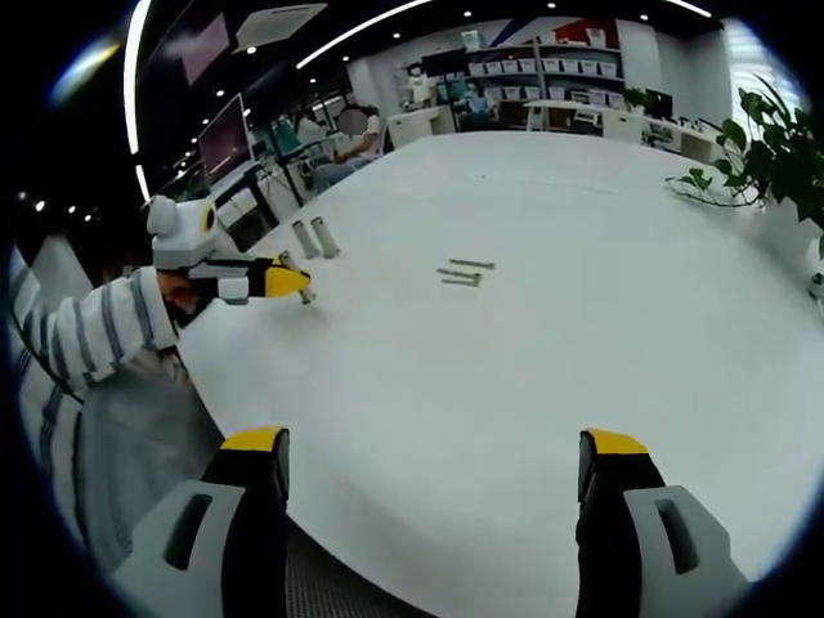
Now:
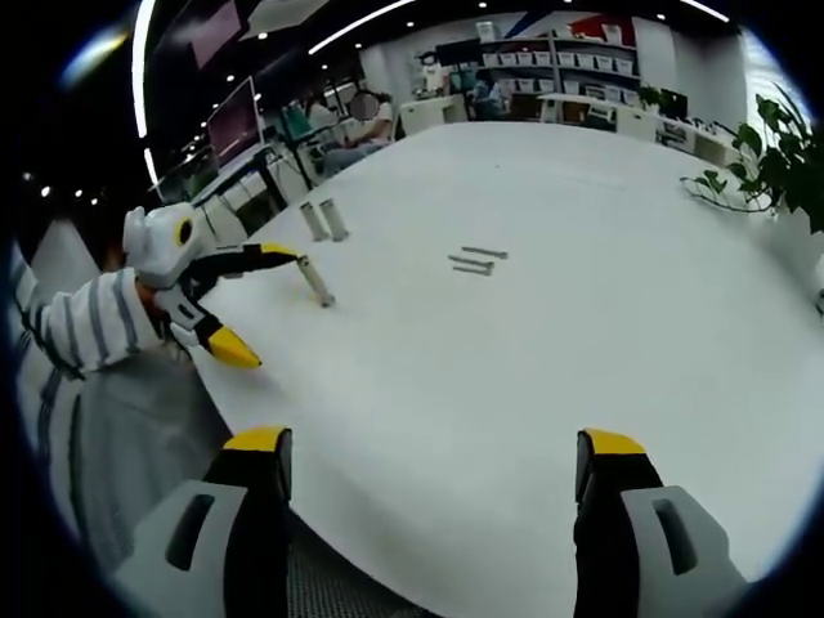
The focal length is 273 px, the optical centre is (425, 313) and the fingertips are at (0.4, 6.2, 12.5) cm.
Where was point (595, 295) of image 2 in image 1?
[585, 301]
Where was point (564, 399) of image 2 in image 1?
[558, 404]
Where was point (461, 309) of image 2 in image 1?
[452, 321]
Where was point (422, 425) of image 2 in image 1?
[417, 433]
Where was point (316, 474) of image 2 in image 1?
[315, 479]
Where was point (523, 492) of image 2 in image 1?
[519, 497]
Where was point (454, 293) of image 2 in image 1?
[445, 304]
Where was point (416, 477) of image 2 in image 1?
[411, 482]
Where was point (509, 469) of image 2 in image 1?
[504, 474]
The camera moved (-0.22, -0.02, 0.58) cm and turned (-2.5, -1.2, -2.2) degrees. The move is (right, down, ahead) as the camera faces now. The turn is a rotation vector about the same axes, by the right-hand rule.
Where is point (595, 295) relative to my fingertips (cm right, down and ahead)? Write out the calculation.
Match in image 1: (585, 301)
Lens distortion: too large to triangulate
Depth by eye ≈ 21.6 cm
Right of the camera ≈ 15.6 cm
Down from the camera ≈ -1.6 cm
Offset = (right, down, depth) − fingertips = (15.6, -1.6, 21.6) − (0.4, 6.2, 12.5) = (15.2, -7.8, 9.1) cm
Between the fingers? no
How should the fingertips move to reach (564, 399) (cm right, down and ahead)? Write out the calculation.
Match in image 1: (558, 404)
Lens distortion: too large to triangulate
Depth by eye ≈ 16.5 cm
Right of the camera ≈ 9.6 cm
Down from the camera ≈ 6.0 cm
Offset = (right, down, depth) − fingertips = (9.6, 6.0, 16.5) − (0.4, 6.2, 12.5) = (9.2, -0.2, 4.0) cm
Between the fingers? no
